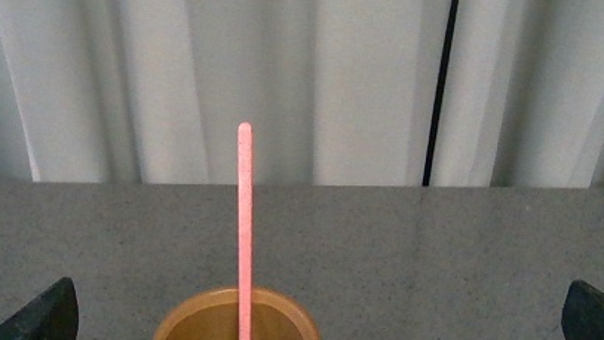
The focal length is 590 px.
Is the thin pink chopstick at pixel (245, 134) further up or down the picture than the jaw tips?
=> up
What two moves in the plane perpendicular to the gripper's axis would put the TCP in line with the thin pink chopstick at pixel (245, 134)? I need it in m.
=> left: 0.016m; down: 0.066m
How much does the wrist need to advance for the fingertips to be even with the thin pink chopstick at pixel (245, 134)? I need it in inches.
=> 7.4in
